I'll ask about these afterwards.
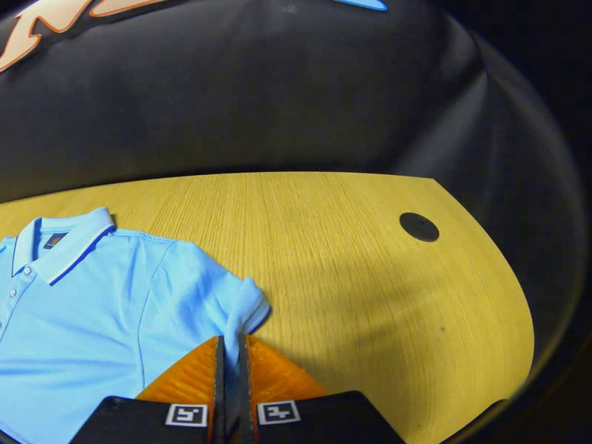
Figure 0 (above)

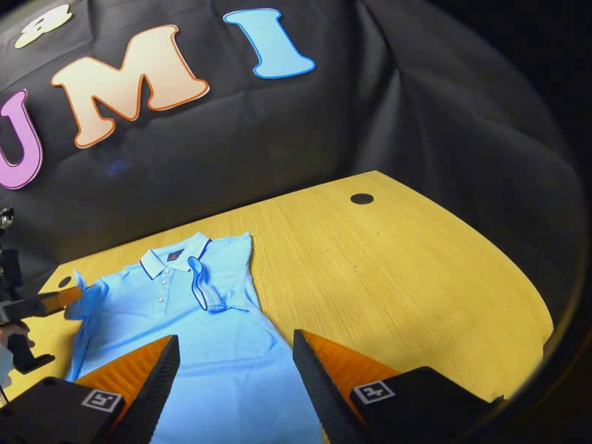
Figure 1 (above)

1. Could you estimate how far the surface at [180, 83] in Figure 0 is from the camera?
23.2 centimeters.
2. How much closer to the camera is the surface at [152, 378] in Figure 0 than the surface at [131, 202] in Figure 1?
40.7 centimeters.
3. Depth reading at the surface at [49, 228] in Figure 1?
40.8 centimeters.
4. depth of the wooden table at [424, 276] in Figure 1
31.9 centimeters.
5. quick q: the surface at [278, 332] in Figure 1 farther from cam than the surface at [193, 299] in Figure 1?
No.
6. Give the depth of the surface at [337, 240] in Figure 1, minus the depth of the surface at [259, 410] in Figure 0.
37.8 centimeters.
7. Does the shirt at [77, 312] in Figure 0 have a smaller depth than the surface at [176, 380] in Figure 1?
Yes.
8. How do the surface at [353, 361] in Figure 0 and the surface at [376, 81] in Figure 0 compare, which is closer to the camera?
The surface at [353, 361] in Figure 0.
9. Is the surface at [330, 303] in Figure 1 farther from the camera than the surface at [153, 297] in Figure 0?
Yes.
